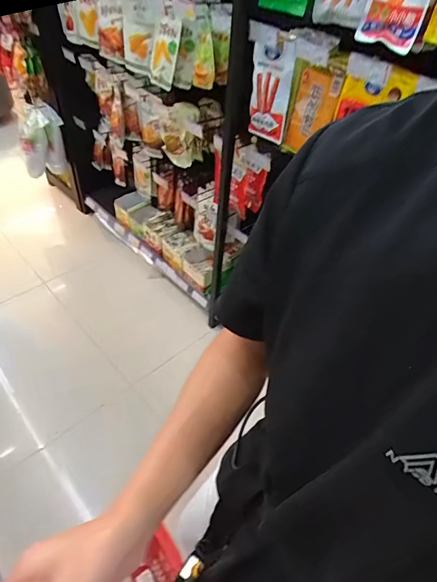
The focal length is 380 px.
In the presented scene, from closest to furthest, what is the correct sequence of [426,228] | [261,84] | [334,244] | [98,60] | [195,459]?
[426,228] < [334,244] < [195,459] < [261,84] < [98,60]

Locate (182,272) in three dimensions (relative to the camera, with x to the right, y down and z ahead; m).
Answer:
(-0.171, -0.088, 1.822)

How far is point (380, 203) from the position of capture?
22.2 centimetres

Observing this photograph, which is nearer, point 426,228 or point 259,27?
point 426,228

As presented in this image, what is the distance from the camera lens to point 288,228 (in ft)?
0.870

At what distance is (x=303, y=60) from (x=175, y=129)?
0.595 metres

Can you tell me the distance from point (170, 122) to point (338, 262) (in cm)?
133.2

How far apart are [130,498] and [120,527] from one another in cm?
2.3

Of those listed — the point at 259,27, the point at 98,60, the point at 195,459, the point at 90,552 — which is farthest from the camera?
the point at 98,60

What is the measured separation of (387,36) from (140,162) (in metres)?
1.160

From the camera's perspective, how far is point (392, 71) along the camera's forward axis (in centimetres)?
78.5

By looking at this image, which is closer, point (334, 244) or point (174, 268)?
point (334, 244)

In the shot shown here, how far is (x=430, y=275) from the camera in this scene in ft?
0.632

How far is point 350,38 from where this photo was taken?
34.73 inches

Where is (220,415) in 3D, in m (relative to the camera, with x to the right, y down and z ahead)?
(0.002, 0.136, 0.421)

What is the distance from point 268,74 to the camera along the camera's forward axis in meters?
1.024

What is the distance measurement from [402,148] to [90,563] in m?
0.378

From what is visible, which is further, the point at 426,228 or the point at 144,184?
the point at 144,184

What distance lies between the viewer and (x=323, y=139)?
25.8 cm

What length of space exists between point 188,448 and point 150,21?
1.292 metres

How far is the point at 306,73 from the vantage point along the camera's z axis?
0.969 metres

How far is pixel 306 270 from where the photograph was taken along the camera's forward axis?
25.4 cm

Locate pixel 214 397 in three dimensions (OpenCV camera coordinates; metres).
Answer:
(-0.005, 0.117, 0.422)
